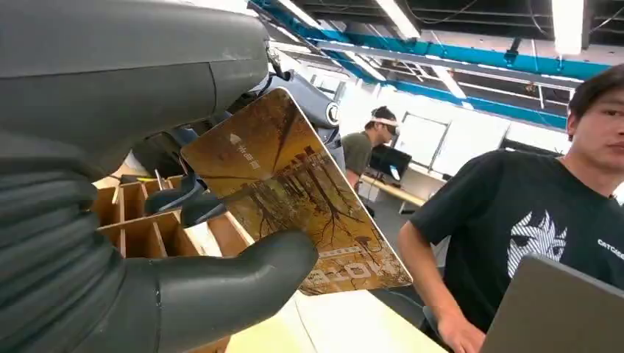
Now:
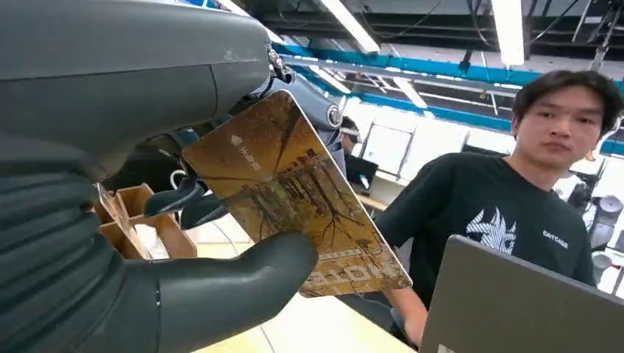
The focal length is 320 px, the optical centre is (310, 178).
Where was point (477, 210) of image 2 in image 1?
[524, 213]
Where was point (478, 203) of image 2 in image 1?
[526, 205]
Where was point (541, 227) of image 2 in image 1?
[596, 236]
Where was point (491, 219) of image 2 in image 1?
[540, 223]
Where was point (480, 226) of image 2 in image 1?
[526, 230]
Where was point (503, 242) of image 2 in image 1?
[551, 248]
